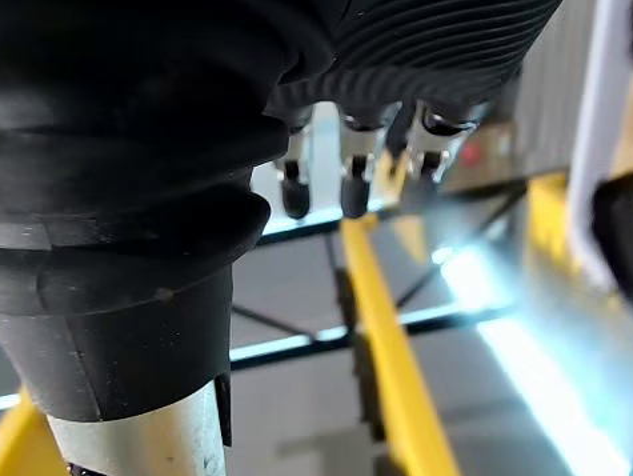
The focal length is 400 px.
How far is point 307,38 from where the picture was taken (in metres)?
0.068

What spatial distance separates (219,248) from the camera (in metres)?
0.066

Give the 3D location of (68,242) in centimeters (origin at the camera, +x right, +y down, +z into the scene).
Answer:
(-3.7, 0.1, 5.9)

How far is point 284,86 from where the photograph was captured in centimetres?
9.0

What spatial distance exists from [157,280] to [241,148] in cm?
2.5

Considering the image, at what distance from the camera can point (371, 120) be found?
165 millimetres

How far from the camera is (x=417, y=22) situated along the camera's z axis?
3.18 inches

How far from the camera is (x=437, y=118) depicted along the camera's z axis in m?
0.144

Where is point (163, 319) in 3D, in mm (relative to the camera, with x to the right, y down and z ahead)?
(-27, 14, 69)

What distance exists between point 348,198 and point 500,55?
0.112 metres

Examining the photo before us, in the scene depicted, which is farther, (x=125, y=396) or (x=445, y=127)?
(x=445, y=127)

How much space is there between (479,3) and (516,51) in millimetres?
24

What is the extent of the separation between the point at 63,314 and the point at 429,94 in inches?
3.82

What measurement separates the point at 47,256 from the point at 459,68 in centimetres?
9.4

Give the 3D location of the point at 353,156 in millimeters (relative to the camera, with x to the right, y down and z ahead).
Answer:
(17, -38, 192)

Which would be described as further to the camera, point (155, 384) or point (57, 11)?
point (155, 384)

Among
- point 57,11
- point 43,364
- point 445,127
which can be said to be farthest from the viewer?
point 445,127

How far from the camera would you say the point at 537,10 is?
8.7 centimetres

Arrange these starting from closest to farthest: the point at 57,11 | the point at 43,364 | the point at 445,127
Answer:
the point at 57,11 < the point at 43,364 < the point at 445,127

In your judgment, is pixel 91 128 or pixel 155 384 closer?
pixel 91 128

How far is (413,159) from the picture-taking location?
0.182m

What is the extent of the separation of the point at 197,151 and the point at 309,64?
0.029 metres

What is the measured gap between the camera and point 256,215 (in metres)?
0.074
